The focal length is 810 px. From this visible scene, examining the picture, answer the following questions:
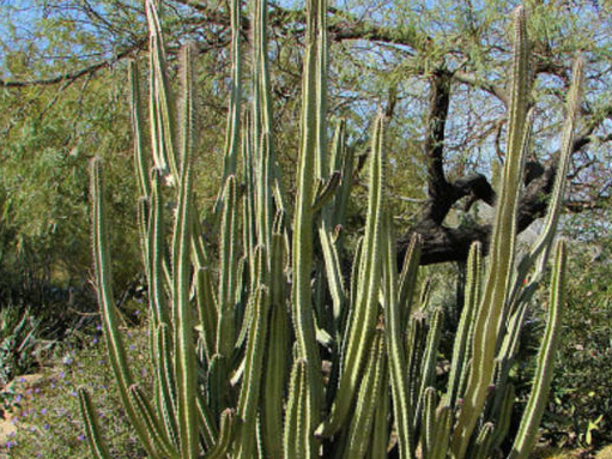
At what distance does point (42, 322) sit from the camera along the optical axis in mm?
9010

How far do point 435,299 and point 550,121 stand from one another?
6.60ft

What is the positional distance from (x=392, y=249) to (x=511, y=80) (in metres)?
0.97

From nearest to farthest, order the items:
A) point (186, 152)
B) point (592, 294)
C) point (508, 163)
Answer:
point (508, 163) < point (186, 152) < point (592, 294)

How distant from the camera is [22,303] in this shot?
9.29 metres

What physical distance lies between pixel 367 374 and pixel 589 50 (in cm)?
360

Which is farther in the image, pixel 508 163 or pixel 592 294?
pixel 592 294

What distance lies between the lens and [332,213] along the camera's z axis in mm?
3854

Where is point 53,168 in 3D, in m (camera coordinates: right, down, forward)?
(-1.95, -0.47, 6.33)

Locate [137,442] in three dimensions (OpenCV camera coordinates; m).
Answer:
(-0.92, 1.17, 4.46)

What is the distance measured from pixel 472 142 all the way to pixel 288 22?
191cm

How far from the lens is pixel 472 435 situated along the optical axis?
137 inches

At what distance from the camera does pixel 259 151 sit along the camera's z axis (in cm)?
350

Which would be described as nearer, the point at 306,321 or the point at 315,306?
the point at 306,321

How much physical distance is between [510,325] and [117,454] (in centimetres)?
224

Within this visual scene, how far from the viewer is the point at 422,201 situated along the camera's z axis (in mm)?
7031

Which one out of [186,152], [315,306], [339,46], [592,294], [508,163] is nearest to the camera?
[508,163]

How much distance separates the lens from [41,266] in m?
10.1

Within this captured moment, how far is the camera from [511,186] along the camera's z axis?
8.10 feet

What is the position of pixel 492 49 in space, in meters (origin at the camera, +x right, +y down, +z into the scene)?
(1.39, -1.33, 5.94)

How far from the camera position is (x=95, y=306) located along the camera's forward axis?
9.55 m

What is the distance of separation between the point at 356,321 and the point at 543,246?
90cm

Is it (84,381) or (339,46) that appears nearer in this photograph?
(84,381)
